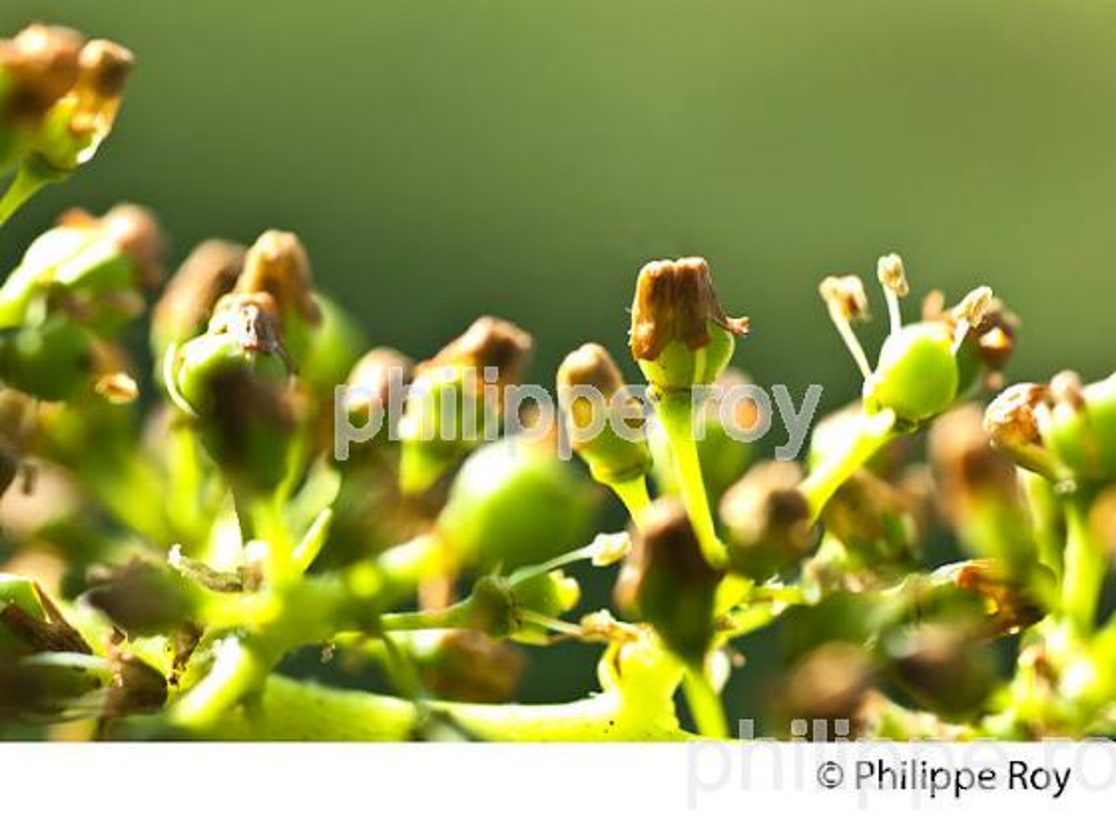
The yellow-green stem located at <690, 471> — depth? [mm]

I'd estimate 63 millimeters.

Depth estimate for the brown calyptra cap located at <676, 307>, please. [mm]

About 64 millimeters.

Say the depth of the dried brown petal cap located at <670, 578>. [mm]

60 millimeters from the camera.

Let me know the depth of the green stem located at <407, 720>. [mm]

62 millimeters from the camera.

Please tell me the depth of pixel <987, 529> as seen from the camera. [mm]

It's 65 millimeters away.

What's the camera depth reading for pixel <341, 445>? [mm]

Roughly 64 millimeters from the viewpoint.

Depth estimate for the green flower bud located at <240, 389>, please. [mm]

The green flower bud located at <240, 389> sits about 62 millimeters away.

